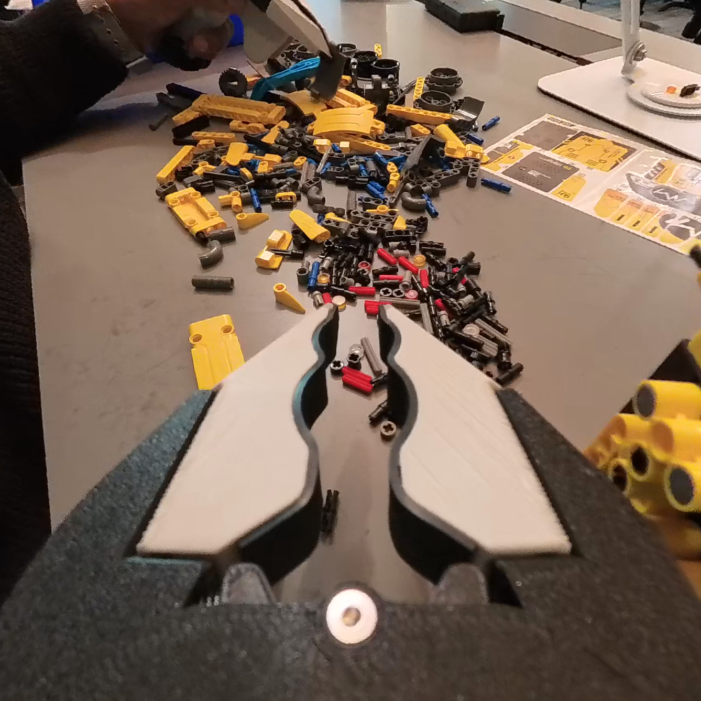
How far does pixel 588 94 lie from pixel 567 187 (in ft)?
0.598

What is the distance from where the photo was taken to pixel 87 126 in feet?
1.355

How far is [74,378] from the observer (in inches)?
8.73

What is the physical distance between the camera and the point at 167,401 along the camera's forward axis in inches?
8.29

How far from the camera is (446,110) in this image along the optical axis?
15.33 inches

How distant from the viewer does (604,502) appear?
0.229ft

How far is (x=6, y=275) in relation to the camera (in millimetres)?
255

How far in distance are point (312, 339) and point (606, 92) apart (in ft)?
1.587

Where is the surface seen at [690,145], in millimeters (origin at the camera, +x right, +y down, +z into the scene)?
(287, -173, 345)

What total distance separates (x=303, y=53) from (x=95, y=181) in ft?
0.984

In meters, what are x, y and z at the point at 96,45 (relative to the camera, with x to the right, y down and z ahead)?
(-0.213, -0.258, 0.364)

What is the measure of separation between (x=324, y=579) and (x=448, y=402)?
0.340 feet

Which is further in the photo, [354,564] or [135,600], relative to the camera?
[354,564]

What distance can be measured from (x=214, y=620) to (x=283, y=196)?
0.298 m

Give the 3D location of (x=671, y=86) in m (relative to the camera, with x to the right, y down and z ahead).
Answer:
(0.316, -0.260, 0.403)

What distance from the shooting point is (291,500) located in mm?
71

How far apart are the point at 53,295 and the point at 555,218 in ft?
1.091

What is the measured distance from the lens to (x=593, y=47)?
20.33 inches

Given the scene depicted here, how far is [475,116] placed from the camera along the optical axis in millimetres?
381
